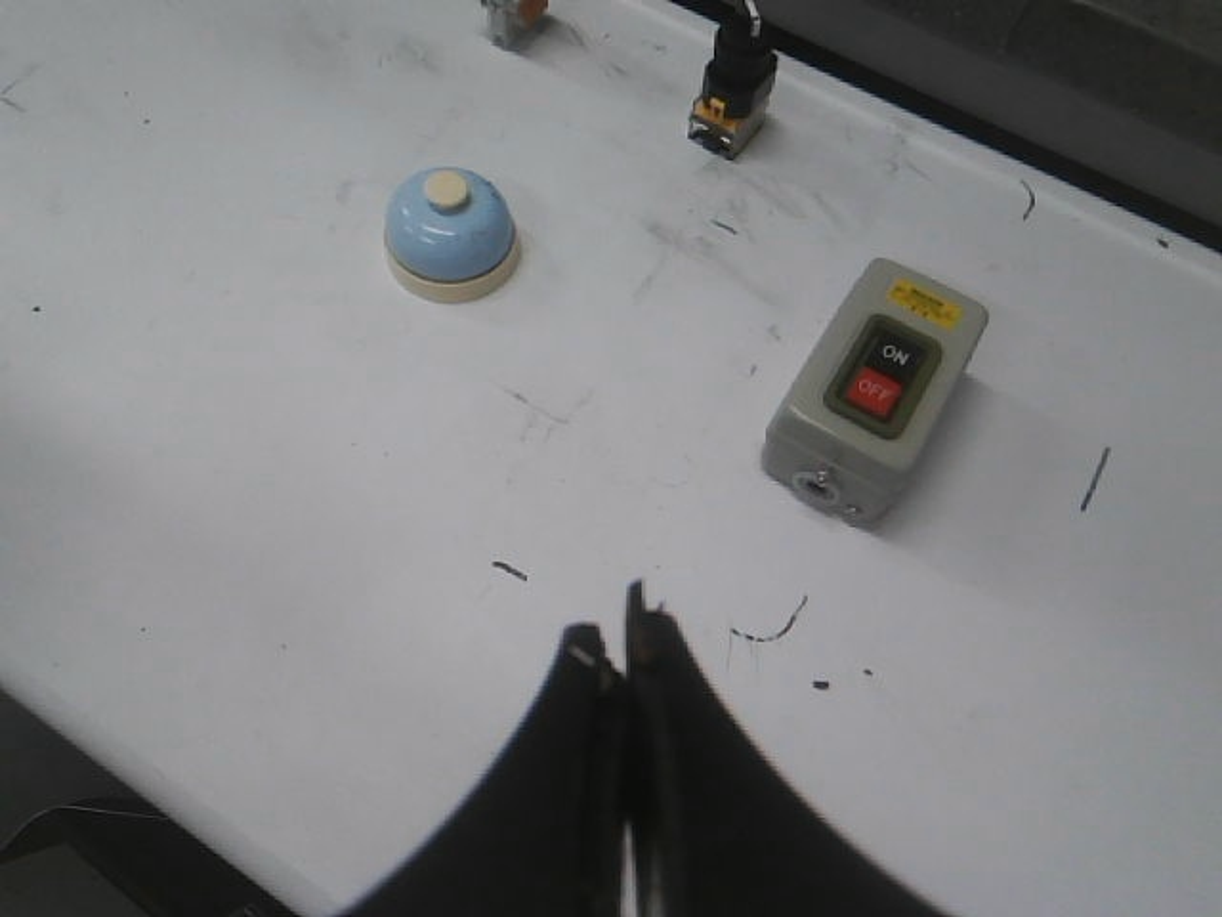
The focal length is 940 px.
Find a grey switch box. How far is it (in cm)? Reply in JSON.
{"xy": [850, 428], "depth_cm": 36.2}
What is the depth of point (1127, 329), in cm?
45.9
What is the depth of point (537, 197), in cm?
47.4
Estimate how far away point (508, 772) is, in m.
0.08
